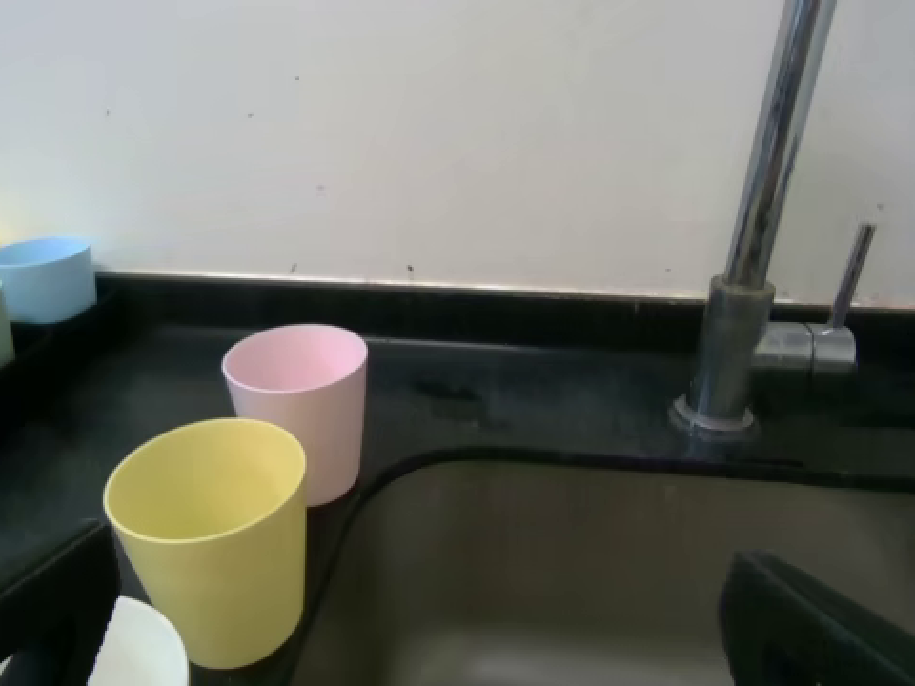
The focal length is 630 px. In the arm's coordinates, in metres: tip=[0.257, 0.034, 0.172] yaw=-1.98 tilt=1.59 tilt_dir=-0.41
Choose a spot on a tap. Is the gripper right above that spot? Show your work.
Tap: pixel (763, 212)
Spot straight below the gripper: below the image
Gap right in the image ~ 0.196 m
Gap up in the image ~ 0.293 m
Image right, in the arm's axes = (cos(yaw), sin(yaw)) = (cos(-1.98), sin(-1.98)) = (-0.398, -0.917)
Image up, in the arm's axes = (-sin(yaw), cos(yaw)) = (0.917, -0.398)
Move = gap right * image right + gap up * image up = 0.196 * (-0.398, -0.917) + 0.293 * (0.917, -0.398) = (0.191, -0.296) m
Target = tip + move = (0.257, 0.034) + (0.191, -0.296) = (0.448, -0.262) m
Distance to move = sqrt(0.191**2 + (-0.296)**2) = 0.352 m
Lined up (within 0.02 m)? 0.352 >= 0.02, so no
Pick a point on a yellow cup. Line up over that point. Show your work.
Yellow cup: pixel (208, 540)
Spot straight below the gripper: below the image
Gap right in the image ~ -0.078 m
Gap up in the image ~ 0.089 m
Image right, in the arm's axes = (cos(yaw), sin(yaw)) = (cos(-1.98), sin(-1.98)) = (-0.398, -0.917)
Image up, in the arm's axes = (-sin(yaw), cos(yaw)) = (0.917, -0.398)
Move = gap right * image right + gap up * image up = -0.078 * (-0.398, -0.917) + 0.089 * (0.917, -0.398) = (0.113, 0.036) m
Target = tip + move = (0.257, 0.034) + (0.113, 0.036) = (0.370, 0.070) m
Distance to move = sqrt(0.113**2 + 0.036**2) = 0.119 m
Lined up already (within 0.02 m)? 0.119 >= 0.02, so no
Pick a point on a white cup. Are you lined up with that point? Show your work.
White cup: pixel (140, 650)
Spot straight below the gripper: below the image
Gap right in the image ~ -0.081 m
Gap up in the image ~ 0.042 m
Image right, in the arm's axes = (cos(yaw), sin(yaw)) = (cos(-1.98), sin(-1.98)) = (-0.398, -0.917)
Image up, in the arm's axes = (-sin(yaw), cos(yaw)) = (0.917, -0.398)
Move = gap right * image right + gap up * image up = -0.081 * (-0.398, -0.917) + 0.042 * (0.917, -0.398) = (0.071, 0.058) m
Target = tip + move = (0.257, 0.034) + (0.071, 0.058) = (0.328, 0.092) m
Distance to move = sqrt(0.071**2 + 0.058**2) = 0.092 m
Lined up (within 0.02 m)? 0.092 >= 0.02, so no
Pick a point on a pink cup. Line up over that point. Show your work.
Pink cup: pixel (302, 408)
Spot straight below the gripper: below the image
Gap right in the image ~ -0.065 m
Gap up in the image ~ 0.189 m
Image right, in the arm's axes = (cos(yaw), sin(yaw)) = (cos(-1.98), sin(-1.98)) = (-0.398, -0.917)
Image up, in the arm's axes = (-sin(yaw), cos(yaw)) = (0.917, -0.398)
Move = gap right * image right + gap up * image up = -0.065 * (-0.398, -0.917) + 0.189 * (0.917, -0.398) = (0.199, -0.016) m
Target = tip + move = (0.257, 0.034) + (0.199, -0.016) = (0.456, 0.018) m
Distance to move = sqrt(0.199**2 + (-0.016)**2) = 0.200 m
Lined up already (within 0.02 m)? 0.200 >= 0.02, so no
